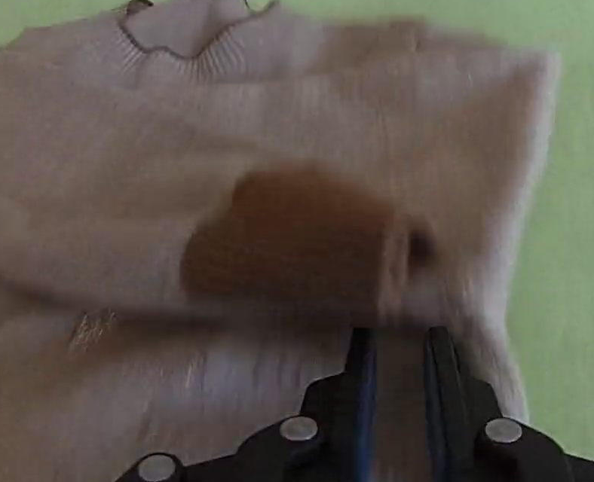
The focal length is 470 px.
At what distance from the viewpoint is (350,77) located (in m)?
0.22

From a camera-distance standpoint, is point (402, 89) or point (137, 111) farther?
point (137, 111)

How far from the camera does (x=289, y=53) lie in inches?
10.09

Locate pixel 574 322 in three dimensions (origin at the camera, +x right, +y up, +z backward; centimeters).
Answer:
(9.1, -2.9, -13.4)

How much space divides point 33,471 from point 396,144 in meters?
0.19

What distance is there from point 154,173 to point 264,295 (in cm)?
10.1

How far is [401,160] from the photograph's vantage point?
0.17m

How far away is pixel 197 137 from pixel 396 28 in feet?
0.42

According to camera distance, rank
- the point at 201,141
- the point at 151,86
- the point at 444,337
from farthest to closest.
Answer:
the point at 151,86, the point at 201,141, the point at 444,337

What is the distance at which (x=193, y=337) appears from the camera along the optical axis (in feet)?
0.49

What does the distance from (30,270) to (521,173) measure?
0.20m

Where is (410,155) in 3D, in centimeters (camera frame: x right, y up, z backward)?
(4.4, 3.3, -17.5)

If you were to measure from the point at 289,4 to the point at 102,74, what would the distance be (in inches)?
5.78

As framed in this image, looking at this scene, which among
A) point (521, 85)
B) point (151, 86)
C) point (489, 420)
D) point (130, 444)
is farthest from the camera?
point (151, 86)

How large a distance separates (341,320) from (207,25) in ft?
0.76

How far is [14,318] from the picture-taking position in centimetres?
17.8

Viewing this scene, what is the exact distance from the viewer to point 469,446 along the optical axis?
0.07m

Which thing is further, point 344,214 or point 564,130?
point 564,130

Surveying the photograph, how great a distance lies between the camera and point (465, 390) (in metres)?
0.09

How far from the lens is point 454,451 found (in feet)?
0.24

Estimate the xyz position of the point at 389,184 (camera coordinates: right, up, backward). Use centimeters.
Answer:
(3.3, 2.1, -16.6)

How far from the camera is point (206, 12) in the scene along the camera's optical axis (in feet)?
0.93

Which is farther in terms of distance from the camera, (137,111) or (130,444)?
(137,111)
